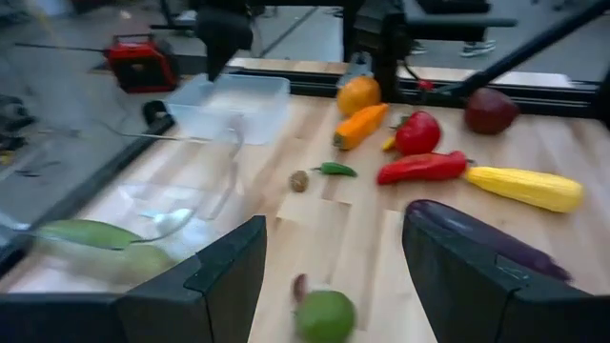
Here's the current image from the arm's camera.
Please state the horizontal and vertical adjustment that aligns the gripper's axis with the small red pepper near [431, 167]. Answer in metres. Right: 0.150 m; down: 0.073 m.
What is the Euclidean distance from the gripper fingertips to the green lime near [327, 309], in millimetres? 176 mm.
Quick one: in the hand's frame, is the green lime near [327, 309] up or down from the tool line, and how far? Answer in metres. Down: 0.139 m.
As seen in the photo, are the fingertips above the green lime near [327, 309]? Yes.
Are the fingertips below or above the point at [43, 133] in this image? Below.
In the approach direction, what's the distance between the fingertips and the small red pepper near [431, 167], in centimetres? 28.6 cm.
